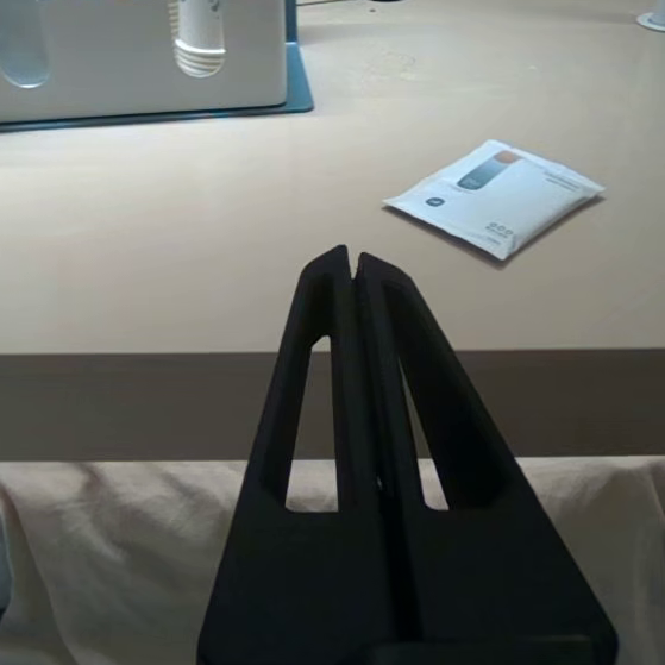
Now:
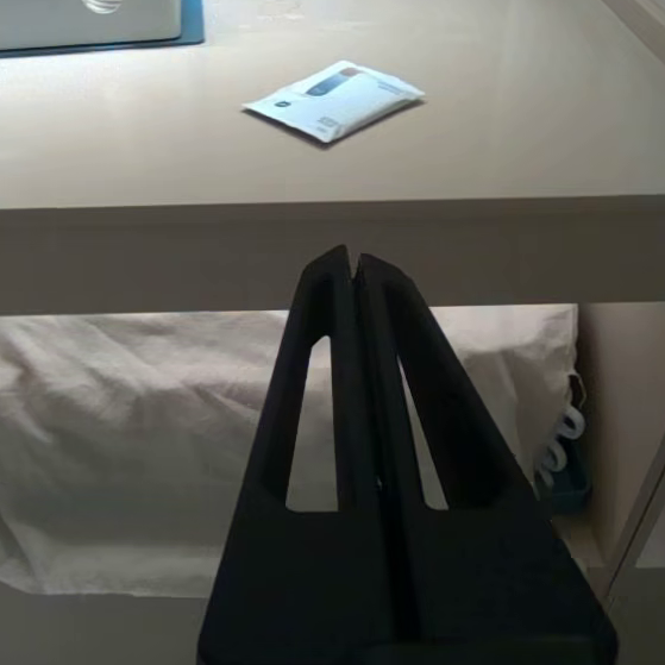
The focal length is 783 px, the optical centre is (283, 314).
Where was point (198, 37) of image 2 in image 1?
[305, 103]
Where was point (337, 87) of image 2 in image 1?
[495, 178]
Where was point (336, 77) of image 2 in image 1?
[490, 164]
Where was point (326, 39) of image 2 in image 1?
[456, 107]
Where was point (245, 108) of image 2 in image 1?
[387, 206]
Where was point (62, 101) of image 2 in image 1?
[159, 190]
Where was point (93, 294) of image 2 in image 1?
[210, 443]
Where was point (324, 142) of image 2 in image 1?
[498, 258]
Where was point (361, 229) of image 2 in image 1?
[558, 377]
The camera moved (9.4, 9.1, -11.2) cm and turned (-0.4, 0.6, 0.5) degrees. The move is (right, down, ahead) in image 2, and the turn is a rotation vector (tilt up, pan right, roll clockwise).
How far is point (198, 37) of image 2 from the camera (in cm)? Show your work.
Match in image 1: (305, 103)
Lens distortion: small
Without the rotation = (305, 103) rotated by (0.4, -0.6, -0.5) degrees = (295, 97)
Shift in x = 295 - 198 = 97 px
Pixels from centre = 295 - 283 = 12 px
Depth = (focal length · move right - pixels from centre · move ahead) / shift = (783 · 9.4 - 12 · (-11.2)) / 97 = (7360.2 - (-134.4)) / 97 = 7494.6 / 97 = 77.3 cm
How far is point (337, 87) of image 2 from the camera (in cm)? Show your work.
Match in image 1: (495, 178)
Lens distortion: small
Without the rotation = (495, 178) rotated by (0.4, -0.6, -0.5) degrees = (485, 171)
Shift in x = 485 - 337 = 148 px
Pixels from centre = 485 - 283 = 202 px
Depth = (focal length · move right - pixels from centre · move ahead) / shift = (783 · 9.4 - 202 · (-11.2)) / 148 = (7360.2 - (-2262.4)) / 148 = 9622.6 / 148 = 65.0 cm
